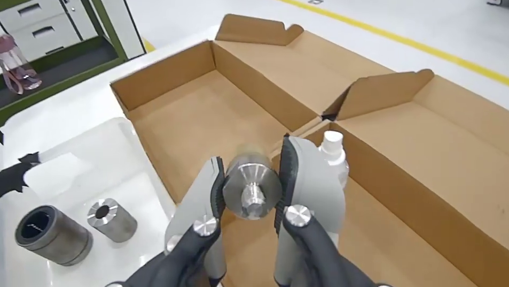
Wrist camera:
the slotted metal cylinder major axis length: 61 millimetres
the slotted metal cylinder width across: 37 millimetres
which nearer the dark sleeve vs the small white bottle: The small white bottle
